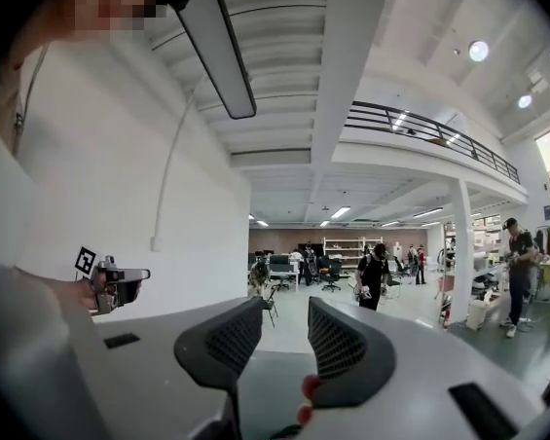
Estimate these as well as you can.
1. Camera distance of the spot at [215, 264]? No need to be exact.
1.7 m
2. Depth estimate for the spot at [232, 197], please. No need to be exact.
2.2 m
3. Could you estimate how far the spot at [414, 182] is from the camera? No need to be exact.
2.1 m
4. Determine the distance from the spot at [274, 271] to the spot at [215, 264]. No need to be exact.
3.1 m
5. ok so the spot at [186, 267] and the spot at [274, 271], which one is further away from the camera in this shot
the spot at [274, 271]
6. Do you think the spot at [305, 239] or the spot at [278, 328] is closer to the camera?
the spot at [278, 328]
